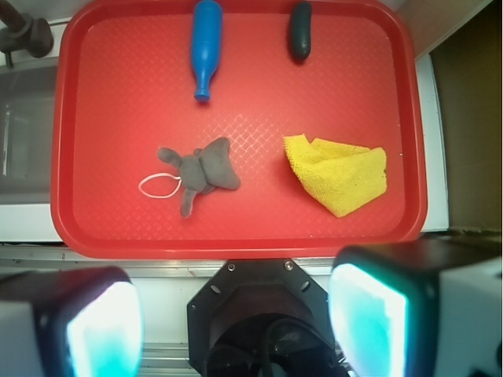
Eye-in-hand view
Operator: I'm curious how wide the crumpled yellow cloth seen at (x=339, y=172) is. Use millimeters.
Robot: 70 millimeters wide.
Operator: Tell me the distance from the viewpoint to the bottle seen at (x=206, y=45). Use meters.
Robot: The camera is 0.272 meters from the bottle seen at (x=206, y=45).
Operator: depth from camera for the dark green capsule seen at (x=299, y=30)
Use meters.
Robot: Approximately 0.273 meters.
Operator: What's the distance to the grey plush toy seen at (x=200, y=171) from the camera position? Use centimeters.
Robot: The grey plush toy seen at (x=200, y=171) sits about 25.9 centimeters away.
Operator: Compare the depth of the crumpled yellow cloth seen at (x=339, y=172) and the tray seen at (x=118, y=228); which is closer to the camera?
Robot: The nearer one is the crumpled yellow cloth.
